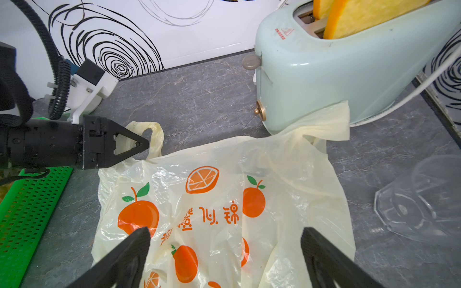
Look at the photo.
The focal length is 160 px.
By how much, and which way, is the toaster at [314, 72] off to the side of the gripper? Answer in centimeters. 9.7 cm right.
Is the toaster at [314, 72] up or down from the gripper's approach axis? Up.
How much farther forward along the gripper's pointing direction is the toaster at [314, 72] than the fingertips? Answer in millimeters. 131 mm.
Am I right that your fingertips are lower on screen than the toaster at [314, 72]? Yes.
